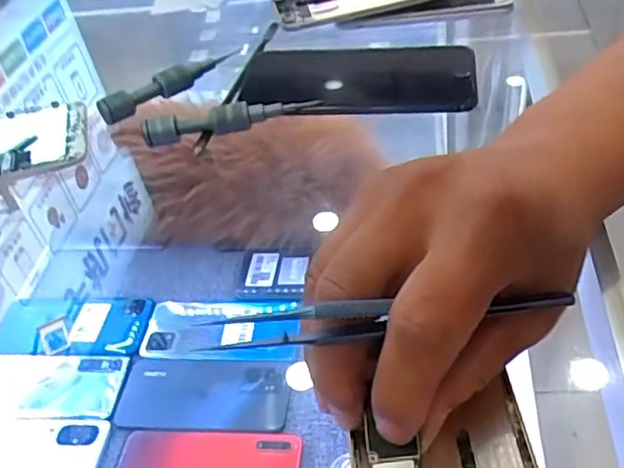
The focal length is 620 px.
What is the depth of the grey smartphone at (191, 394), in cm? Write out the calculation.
Edges: (120, 394), (289, 400)
True size across the line of sight ≈ 16.0 cm
Apparent size = √((289 − 120)² + (400 − 394)²) = 169 px
Distance = focal length × true size ÷ apparent size = 620 × 16.0 ÷ 169 = 58.7 cm
